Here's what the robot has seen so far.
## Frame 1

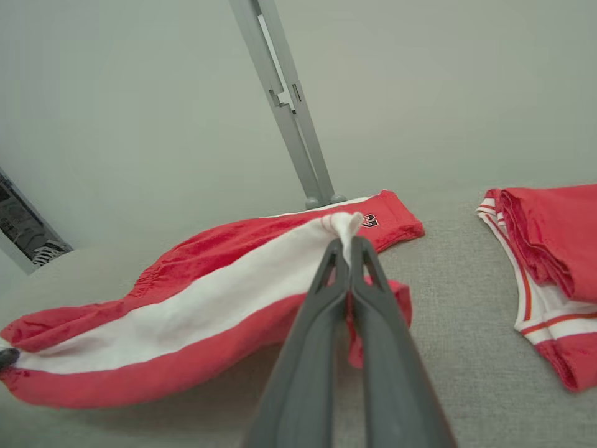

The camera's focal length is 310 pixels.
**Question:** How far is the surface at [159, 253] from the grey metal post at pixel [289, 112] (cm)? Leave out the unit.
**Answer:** 38.6

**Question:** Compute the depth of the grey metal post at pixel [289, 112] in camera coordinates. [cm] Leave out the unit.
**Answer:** 66.7

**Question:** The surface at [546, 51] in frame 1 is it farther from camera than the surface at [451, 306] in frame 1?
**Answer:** Yep

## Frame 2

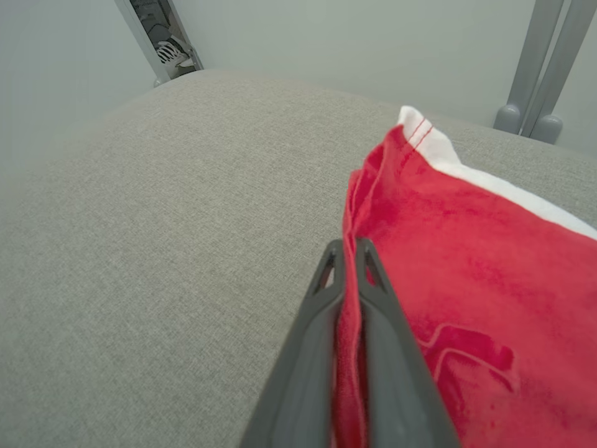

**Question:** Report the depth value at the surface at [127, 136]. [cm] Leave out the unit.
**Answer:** 40.9

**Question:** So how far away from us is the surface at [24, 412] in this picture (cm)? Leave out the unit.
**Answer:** 21.4

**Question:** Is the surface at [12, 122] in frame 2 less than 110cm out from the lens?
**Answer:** Yep

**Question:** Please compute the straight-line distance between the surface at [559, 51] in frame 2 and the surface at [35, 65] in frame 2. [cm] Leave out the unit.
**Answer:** 98.4

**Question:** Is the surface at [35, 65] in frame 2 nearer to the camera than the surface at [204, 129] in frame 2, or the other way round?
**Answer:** surface at [204, 129] in frame 2

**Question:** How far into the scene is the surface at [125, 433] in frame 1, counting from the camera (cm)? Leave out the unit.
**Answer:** 23.8

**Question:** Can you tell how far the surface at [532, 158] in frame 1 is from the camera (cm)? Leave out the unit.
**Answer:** 55.9

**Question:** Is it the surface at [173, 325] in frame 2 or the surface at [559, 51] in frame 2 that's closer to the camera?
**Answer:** surface at [173, 325] in frame 2

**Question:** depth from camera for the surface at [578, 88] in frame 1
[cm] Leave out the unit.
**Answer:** 46.9

